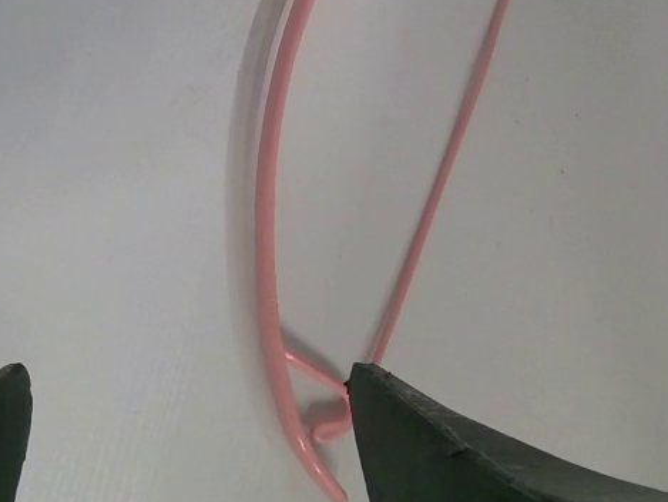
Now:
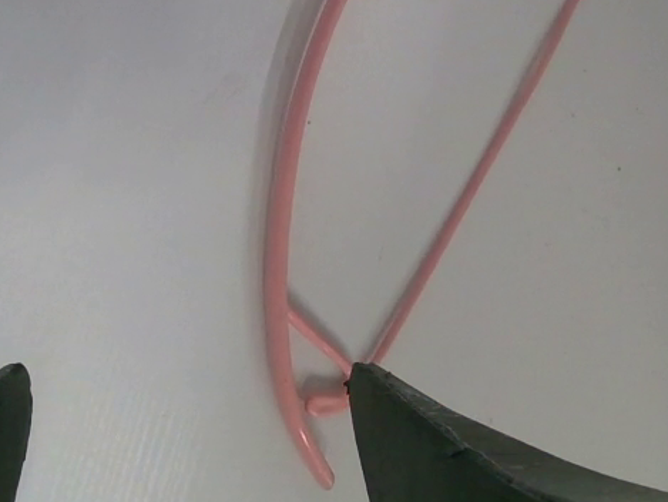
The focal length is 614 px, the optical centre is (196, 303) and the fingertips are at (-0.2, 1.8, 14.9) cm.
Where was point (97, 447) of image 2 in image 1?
[76, 448]
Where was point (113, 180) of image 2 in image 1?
[88, 187]
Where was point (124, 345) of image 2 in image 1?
[105, 351]
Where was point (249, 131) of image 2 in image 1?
[222, 141]
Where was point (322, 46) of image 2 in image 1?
[288, 63]
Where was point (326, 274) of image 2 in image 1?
[316, 304]
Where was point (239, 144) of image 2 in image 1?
[213, 153]
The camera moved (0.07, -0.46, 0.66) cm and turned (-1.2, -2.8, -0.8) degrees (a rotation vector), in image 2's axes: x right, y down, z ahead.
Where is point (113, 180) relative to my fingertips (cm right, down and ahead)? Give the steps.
In image 1: (88, 187)
Lens distortion: small
With the camera's turn undone = (88, 187) rotated by (1.2, 2.8, 0.8) degrees = (120, 173)
Disparity in x = 120 − 113 = 7 px, too small to triangulate
Depth ≈ 23.0 cm
Right of the camera = (x − centre x) × depth / focal length = (113 − 196) × 23.0 / 614 = -3.1 cm
Down from the camera = (y − centre y) × depth / focal length = (180 − 303) × 23.0 / 614 = -4.6 cm
Offset = (right, down, depth) − fingertips = (-3.1, -4.6, 23.0) − (-0.2, 1.8, 14.9) = (-2.9, -6.4, 8.1) cm
Is that point where the fingertips would close? no
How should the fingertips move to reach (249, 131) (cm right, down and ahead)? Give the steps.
In image 1: (222, 141)
Lens distortion: small
With the camera's turn undone = (222, 141) rotated by (1.2, 2.8, 0.8) degrees = (255, 127)
Disparity in x = 255 − 249 = 6 px, too small to triangulate
Depth ≈ 24.9 cm
Right of the camera = (x − centre x) × depth / focal length = (249 − 196) × 24.9 / 614 = 2.1 cm
Down from the camera = (y − centre y) × depth / focal length = (131 − 303) × 24.9 / 614 = -7.0 cm
Offset = (right, down, depth) − fingertips = (2.1, -7.0, 24.9) − (-0.2, 1.8, 14.9) = (2.3, -8.8, 10.0) cm
Is that point where the fingertips would close? no
